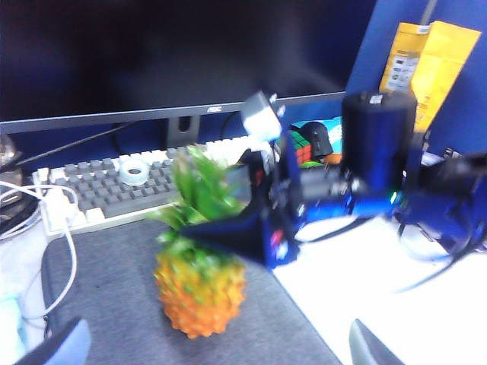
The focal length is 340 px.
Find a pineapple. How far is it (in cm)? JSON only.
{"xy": [200, 280], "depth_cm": 34.3}
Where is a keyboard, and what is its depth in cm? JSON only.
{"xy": [109, 203], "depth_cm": 53.5}
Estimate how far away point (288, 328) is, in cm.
42.9
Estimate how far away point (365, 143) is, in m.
0.295
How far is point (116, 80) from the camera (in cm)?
44.2
